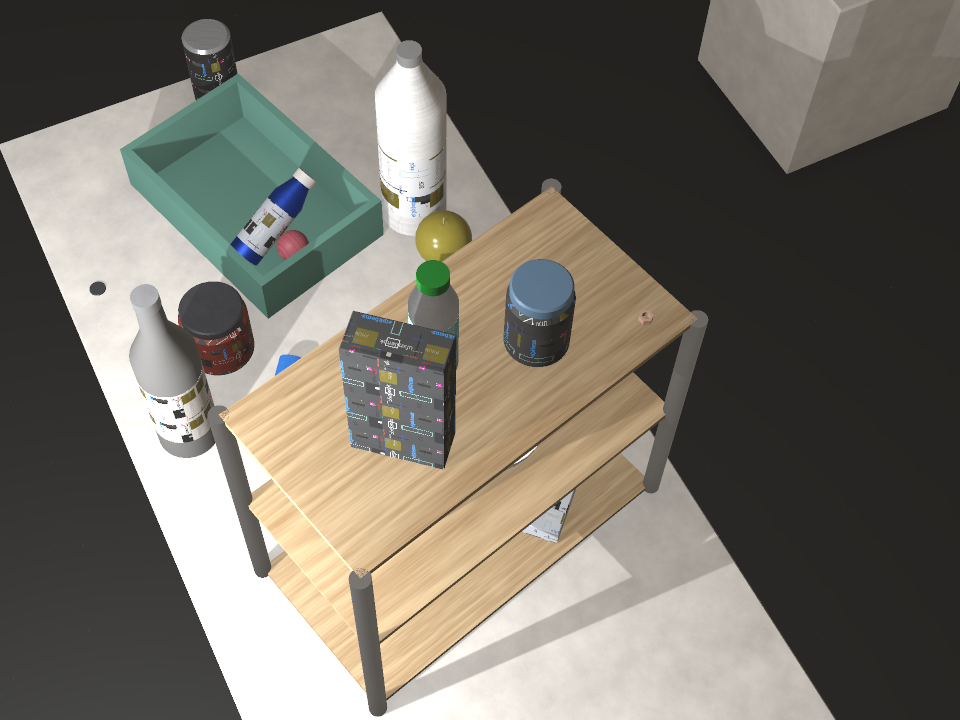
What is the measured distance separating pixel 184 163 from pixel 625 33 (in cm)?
127.9

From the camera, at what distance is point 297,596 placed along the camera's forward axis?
1619 mm

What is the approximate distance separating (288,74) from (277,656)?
879 millimetres

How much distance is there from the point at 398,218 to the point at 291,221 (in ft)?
0.47

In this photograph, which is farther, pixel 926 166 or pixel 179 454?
pixel 926 166

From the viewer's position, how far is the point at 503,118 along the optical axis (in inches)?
110.30

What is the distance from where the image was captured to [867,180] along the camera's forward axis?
273.9cm

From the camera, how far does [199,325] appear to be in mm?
1701

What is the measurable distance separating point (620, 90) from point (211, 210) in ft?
3.91

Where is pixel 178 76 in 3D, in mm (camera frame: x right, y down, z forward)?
(-611, -575, 2842)

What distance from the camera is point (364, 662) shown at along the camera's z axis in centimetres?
140.6

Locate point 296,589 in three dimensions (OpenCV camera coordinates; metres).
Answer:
(-0.213, 0.266, 1.624)

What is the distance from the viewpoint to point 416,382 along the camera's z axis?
117.0 centimetres

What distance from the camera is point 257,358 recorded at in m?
1.79

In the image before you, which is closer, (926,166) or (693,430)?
(693,430)

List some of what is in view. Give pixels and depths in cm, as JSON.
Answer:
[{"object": "box", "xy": [399, 388], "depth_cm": 118.6}, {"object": "jar", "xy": [539, 313], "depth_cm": 127.2}]

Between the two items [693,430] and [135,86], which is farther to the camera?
[135,86]

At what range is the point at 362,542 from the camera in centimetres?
125.7
